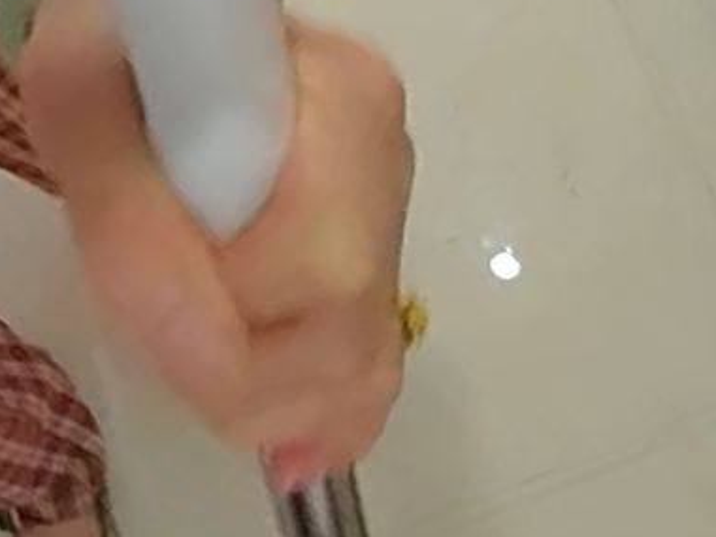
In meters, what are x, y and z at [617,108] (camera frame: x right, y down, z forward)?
(0.274, -0.170, 1.152)

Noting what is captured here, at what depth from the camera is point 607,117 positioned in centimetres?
115.2

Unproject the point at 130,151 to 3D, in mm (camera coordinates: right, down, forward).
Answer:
(-41, -21, 206)

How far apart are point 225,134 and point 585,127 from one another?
999mm

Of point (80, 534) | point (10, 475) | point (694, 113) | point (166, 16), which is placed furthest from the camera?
point (694, 113)

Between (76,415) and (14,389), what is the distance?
0.14 metres

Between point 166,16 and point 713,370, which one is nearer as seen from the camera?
point 166,16

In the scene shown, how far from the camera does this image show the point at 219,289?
0.672ft

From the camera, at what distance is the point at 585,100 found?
116.0 cm

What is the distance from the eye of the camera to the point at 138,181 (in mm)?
205

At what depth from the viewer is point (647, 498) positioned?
102.4 centimetres

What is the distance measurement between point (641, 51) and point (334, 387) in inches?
40.72

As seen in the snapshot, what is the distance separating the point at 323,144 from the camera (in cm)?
20.3

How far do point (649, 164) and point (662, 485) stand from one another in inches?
13.06

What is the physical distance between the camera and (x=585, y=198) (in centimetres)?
113.9

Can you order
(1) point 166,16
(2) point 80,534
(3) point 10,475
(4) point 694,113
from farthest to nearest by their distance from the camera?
(4) point 694,113 > (2) point 80,534 > (3) point 10,475 > (1) point 166,16

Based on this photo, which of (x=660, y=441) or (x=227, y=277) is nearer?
(x=227, y=277)

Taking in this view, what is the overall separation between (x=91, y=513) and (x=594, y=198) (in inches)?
22.72

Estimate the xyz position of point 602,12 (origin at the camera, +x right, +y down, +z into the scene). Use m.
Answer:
(0.265, -0.279, 1.187)

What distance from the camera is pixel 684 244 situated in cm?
111.3

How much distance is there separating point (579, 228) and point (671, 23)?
10.22 inches

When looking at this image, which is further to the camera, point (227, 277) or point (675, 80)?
point (675, 80)

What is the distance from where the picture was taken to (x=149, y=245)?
20.5 cm
